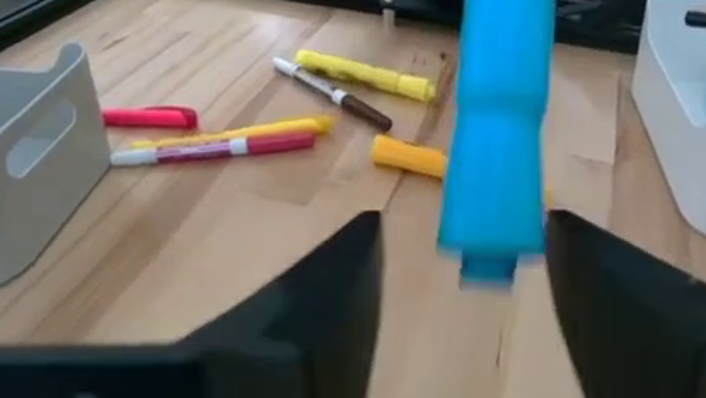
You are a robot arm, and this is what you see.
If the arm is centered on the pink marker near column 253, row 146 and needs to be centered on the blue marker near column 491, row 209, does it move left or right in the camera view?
right
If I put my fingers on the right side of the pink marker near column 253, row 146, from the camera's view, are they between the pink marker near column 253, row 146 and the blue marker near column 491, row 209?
yes
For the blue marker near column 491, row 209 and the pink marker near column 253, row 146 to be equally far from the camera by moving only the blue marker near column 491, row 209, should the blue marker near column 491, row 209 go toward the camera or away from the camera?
away from the camera
